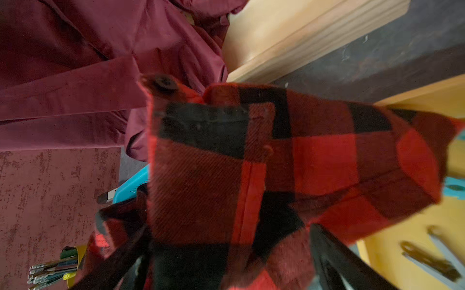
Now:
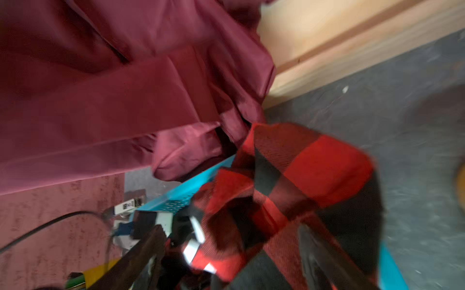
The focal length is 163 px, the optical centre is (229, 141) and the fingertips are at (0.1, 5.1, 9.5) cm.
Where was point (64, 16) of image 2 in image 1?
[55, 25]
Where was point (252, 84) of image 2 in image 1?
[209, 79]
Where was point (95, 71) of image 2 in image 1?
[77, 67]
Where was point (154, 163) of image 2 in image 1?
[126, 142]
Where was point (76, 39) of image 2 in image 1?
[65, 42]
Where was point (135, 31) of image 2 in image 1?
[116, 37]
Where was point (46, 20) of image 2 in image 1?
[43, 29]
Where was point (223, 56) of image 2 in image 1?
[188, 57]
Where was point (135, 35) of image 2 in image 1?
[116, 40]
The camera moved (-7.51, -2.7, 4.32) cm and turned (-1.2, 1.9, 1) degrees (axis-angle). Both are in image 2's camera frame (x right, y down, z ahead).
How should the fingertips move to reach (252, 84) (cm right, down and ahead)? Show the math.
Match in image 1: (209, 79)
Lens distortion: small
With the camera's turn undone = (209, 79) rotated by (1.2, -1.9, -1) degrees = (202, 75)
Parallax in x = 202 - 252 = -50 px
Pixels from centre = 202 - 229 = -27 px
Depth = (focal length * move right - pixels from centre * move ahead) / parallax = (163 * (-7.51) - (-27) * 4.32) / (-50) = (-1224.13 - (-116.64)) / (-50) = -1107.49 / (-50) = 22.1 cm
Right of the camera ≈ 3.1 cm
Down from the camera ≈ -7.2 cm
Offset = (right, down, depth) - fingertips = (3.1, -7.2, 22.1) - (0.1, 5.1, 9.5) = (3.0, -12.3, 12.6) cm
Would closing now pinch that exact spot? no
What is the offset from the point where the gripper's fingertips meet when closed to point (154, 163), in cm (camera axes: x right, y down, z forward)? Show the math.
Match in image 1: (126, 142)
Lens distortion: small
With the camera's turn undone = (126, 142) rotated by (1.2, -1.9, -1) degrees = (118, 140)
Parallax in x = 118 - 154 = -36 px
Pixels from centre = 118 - 229 = -111 px
Depth = (focal length * move right - pixels from centre * move ahead) / parallax = (163 * (-7.51) - (-111) * 4.32) / (-36) = (-1224.13 - (-479.52)) / (-36) = -744.61 / (-36) = 20.7 cm
Right of the camera ≈ -9.5 cm
Down from the camera ≈ 2.6 cm
Offset = (right, down, depth) - fingertips = (-9.5, 2.6, 20.7) - (0.1, 5.1, 9.5) = (-9.6, -2.5, 11.2) cm
Would closing now pinch that exact spot? no
